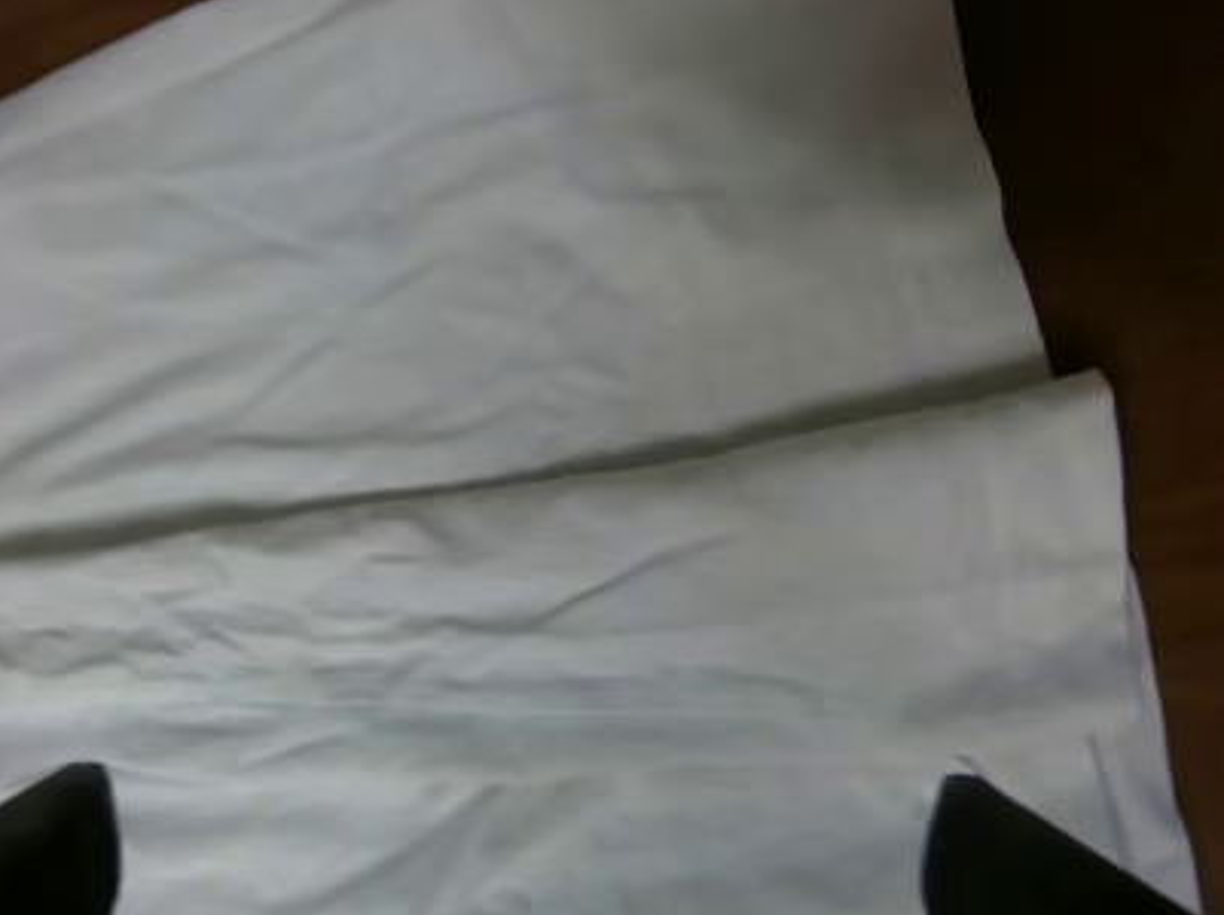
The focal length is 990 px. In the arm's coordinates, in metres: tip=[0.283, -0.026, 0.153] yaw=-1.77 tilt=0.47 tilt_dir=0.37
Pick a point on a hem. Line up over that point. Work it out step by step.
Hem: pixel (477, 504)
Where the gripper would land: (692, 600)
Offset right in the image ≈ -0.058 m
Offset up in the image ≈ 0.023 m
Image right, in the arm's axes = (cos(yaw), sin(yaw)) = (cos(-1.77), sin(-1.77)) = (-0.198, -0.980)
Image up, in the arm's axes = (-sin(yaw), cos(yaw)) = (0.980, -0.198)
Move = offset right × image right + offset up × image up = -0.058 × (-0.198, -0.980) + 0.023 × (0.980, -0.198) = (0.034, 0.052) m
Goal = tip + move = (0.283, -0.026) + (0.034, 0.052) = (0.317, 0.026) m
Length of the move = √(0.034² + 0.052²) = 0.062 m
Lined up before the move (within 0.02 m)? 0.062 ≥ 0.02, so no
